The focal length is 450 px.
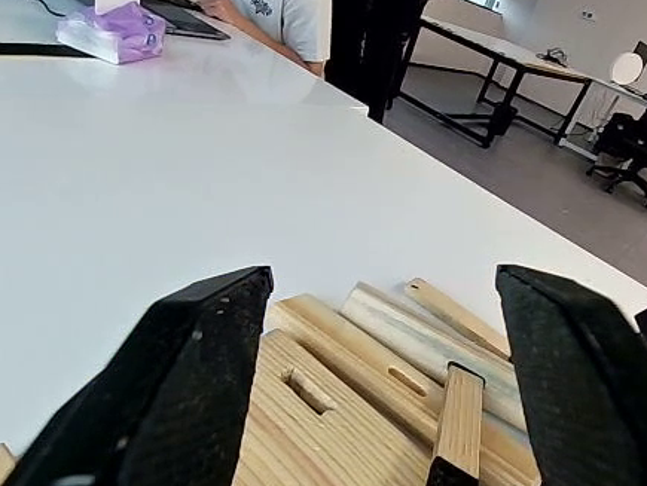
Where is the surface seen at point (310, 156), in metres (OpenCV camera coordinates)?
(-0.017, -0.116, 0.611)

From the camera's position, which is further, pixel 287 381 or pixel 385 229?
pixel 385 229

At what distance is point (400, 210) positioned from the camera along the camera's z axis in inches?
21.76

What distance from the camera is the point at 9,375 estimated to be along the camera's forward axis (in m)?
0.258

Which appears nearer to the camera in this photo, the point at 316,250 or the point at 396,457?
the point at 396,457

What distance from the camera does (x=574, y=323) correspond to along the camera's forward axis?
0.065 m

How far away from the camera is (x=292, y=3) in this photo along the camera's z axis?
44.97 inches

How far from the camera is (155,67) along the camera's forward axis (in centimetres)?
71.7

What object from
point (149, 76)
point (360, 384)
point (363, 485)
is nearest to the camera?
point (363, 485)

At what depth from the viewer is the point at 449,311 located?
15.35 inches

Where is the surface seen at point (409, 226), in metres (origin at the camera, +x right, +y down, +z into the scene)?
(0.103, -0.019, 0.525)

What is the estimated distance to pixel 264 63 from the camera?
91.6cm

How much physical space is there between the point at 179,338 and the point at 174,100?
63.4cm

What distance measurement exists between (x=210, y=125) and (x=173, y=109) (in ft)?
0.184

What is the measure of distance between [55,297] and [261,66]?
69.4 cm

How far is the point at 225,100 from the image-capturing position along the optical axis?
27.31 inches

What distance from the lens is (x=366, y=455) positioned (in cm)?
24.2

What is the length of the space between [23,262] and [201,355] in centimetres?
31.4

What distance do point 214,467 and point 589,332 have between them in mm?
62

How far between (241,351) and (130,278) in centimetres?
28.1

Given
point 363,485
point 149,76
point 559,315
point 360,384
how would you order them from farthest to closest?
point 149,76 > point 360,384 > point 363,485 > point 559,315

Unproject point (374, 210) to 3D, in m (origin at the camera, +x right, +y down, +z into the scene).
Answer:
(0.061, -0.039, 0.534)

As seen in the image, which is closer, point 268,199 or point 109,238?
point 109,238
